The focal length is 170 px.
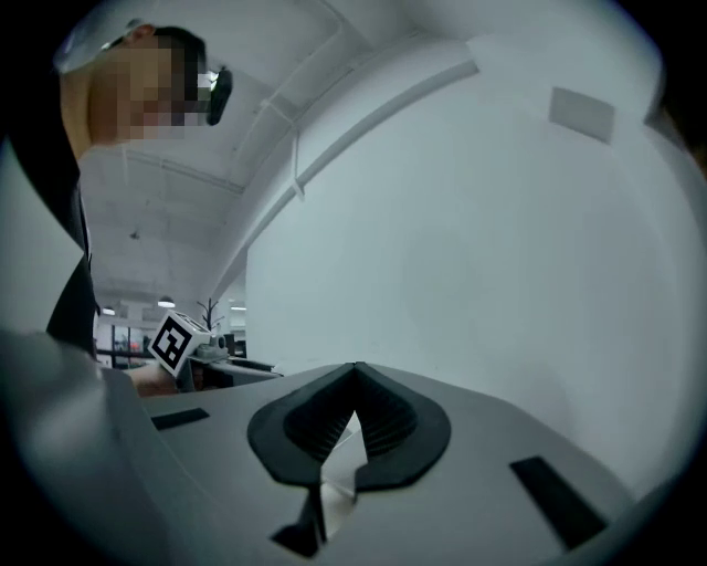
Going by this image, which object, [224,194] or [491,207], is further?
[224,194]

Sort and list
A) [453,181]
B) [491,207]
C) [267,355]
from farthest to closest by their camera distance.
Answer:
[267,355]
[453,181]
[491,207]

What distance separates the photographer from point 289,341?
87.5 cm

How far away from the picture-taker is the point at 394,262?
552 millimetres

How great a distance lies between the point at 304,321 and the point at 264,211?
1.037 metres

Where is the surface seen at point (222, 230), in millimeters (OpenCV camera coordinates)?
(-2776, -1061, 2859)

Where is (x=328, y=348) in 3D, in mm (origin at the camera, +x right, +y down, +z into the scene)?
(-117, 291, 686)

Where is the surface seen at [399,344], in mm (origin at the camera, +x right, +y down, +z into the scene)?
(138, 200, 501)

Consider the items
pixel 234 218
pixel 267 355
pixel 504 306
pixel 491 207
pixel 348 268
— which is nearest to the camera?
pixel 504 306

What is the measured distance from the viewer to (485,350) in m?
0.347

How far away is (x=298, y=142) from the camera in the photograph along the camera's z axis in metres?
1.141

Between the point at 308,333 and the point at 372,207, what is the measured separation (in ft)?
2.117

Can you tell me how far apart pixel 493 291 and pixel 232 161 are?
2.862 m

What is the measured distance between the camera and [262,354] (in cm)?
109.4

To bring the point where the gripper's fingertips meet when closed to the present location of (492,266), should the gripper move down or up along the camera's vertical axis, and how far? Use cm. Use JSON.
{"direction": "up", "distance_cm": 9.1}

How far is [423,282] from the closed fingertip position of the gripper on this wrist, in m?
0.436

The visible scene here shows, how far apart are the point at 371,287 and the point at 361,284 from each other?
47 mm

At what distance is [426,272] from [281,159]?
5.539 feet

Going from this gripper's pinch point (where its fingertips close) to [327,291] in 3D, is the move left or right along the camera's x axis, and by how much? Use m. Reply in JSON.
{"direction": "left", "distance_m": 0.119}

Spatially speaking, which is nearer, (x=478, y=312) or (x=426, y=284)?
(x=478, y=312)

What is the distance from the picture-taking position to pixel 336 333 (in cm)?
67.0

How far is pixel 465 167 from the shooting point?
42.5cm

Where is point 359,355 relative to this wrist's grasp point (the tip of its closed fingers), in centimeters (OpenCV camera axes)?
(2.1, 22.0, 47.8)

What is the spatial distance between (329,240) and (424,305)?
518 millimetres

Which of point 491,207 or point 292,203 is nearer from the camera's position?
point 491,207

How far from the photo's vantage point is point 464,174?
0.427 meters

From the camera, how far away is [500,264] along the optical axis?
35.3 centimetres
